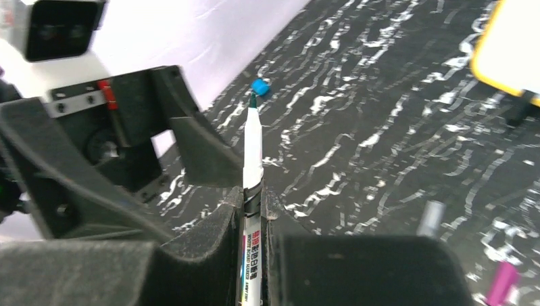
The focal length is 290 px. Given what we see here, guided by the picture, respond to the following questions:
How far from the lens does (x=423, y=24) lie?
1.537 ft

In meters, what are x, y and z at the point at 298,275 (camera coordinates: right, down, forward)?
(0.003, 0.013, 0.031)

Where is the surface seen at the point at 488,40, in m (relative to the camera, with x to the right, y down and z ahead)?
(0.248, -0.128, 0.333)

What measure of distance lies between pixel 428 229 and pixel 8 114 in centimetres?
35.8

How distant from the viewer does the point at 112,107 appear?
0.199 metres

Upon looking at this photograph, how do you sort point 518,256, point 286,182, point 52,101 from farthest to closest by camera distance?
point 286,182, point 518,256, point 52,101

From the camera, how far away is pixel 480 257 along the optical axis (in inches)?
11.02

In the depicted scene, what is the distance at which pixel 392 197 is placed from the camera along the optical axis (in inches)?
13.94

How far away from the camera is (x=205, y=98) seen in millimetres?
689

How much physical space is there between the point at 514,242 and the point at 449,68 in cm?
24.0

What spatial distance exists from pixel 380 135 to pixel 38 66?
0.374m

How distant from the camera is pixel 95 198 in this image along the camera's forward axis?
0.476ft

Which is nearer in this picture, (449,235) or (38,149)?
(38,149)

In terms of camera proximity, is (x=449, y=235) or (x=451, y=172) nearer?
(x=449, y=235)

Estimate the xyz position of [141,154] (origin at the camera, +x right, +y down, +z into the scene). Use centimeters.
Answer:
(-10.0, 0.1, 22.7)

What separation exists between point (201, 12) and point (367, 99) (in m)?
0.393

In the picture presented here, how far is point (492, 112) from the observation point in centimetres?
34.4

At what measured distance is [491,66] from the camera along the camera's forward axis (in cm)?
33.5

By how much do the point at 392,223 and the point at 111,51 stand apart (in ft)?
1.879

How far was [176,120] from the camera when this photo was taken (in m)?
0.232

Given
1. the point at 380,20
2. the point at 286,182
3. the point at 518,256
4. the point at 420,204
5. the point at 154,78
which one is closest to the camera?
the point at 154,78

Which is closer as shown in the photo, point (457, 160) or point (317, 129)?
point (457, 160)

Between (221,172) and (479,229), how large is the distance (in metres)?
0.264
